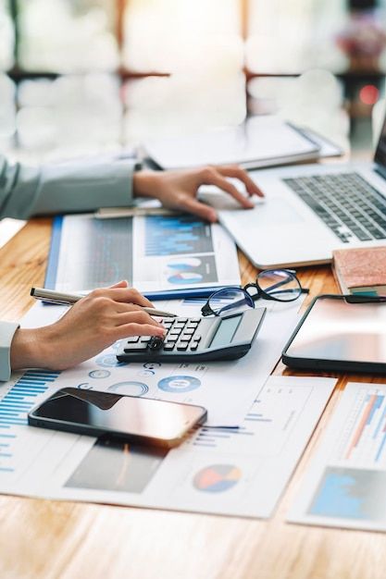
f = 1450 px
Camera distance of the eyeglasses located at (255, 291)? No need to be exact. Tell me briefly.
Somewhere near 5 ft.
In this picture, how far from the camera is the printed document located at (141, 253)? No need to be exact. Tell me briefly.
5 ft from the camera.
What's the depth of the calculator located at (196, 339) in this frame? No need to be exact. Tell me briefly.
Depth: 4 ft.
